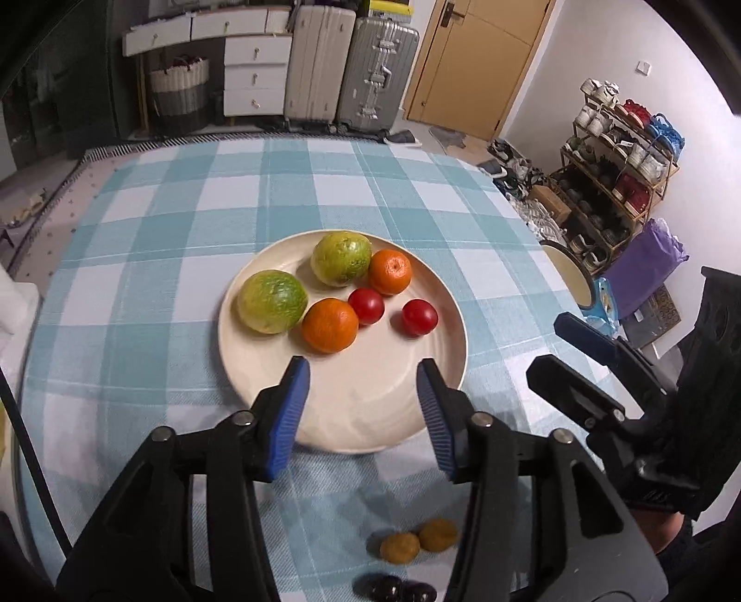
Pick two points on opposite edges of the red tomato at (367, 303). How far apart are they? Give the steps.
Real size ≈ 3.0 cm
Edges: (358, 288), (377, 320)
Size in the image = √((377 - 358)² + (320 - 288)²) = 37 px
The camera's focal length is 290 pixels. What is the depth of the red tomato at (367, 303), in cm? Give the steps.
Distance = focal length · real size / size in the image = 290 · 3.0 / 37 = 23.5 cm
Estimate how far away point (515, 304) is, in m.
0.30
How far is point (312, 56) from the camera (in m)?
1.07
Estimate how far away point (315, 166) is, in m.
0.39
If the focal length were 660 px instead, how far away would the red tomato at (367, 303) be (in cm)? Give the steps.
Distance = focal length · real size / size in the image = 660 · 3.0 / 37 = 53.5 cm
